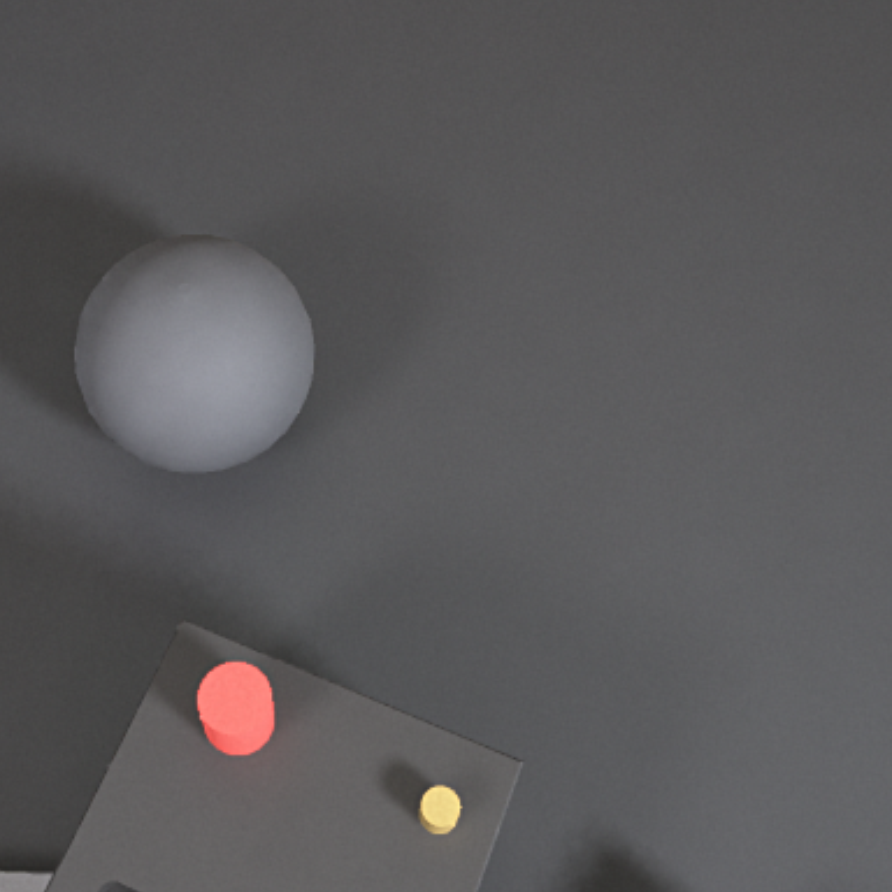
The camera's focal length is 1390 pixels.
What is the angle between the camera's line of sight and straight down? 27 deg
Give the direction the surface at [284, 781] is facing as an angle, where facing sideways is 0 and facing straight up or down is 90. 90 deg
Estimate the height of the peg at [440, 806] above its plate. 0.6 centimeters
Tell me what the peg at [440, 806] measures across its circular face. 0.7 centimeters
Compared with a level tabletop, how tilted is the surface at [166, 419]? 63 deg
